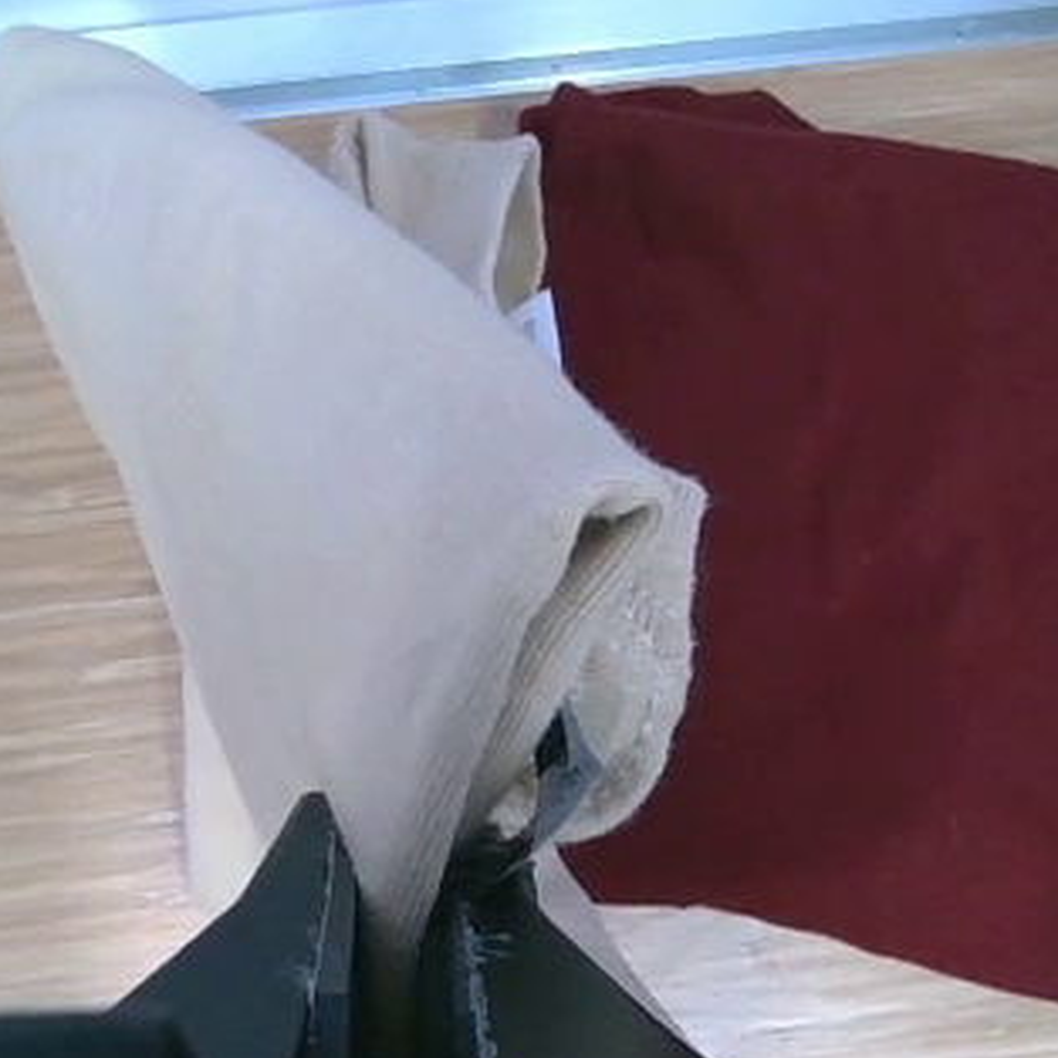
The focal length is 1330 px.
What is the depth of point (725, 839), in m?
0.351
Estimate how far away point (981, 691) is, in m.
0.347
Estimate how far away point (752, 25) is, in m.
0.403
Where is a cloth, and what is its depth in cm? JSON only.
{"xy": [1036, 437], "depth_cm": 34.4}
